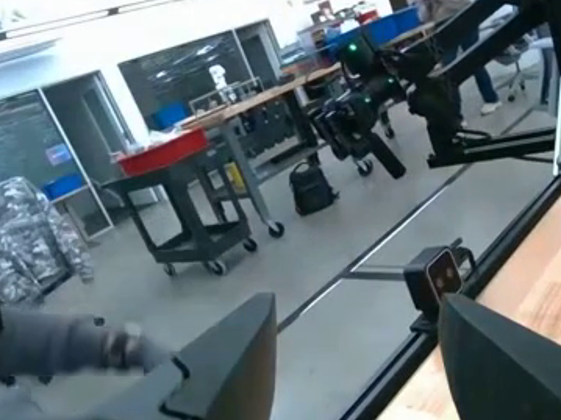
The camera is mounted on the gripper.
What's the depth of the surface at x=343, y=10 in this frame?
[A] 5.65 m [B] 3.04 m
A
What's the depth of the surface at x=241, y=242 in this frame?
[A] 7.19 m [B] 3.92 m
B
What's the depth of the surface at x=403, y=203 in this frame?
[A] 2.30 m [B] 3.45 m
B
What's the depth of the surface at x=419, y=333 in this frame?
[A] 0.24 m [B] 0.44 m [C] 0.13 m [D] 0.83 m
B
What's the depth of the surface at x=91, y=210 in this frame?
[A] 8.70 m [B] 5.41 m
B
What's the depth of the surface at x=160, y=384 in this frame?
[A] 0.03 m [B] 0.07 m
B
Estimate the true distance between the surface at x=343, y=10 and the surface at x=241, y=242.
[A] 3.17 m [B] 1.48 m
A
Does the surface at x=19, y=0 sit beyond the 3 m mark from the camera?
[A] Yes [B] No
A
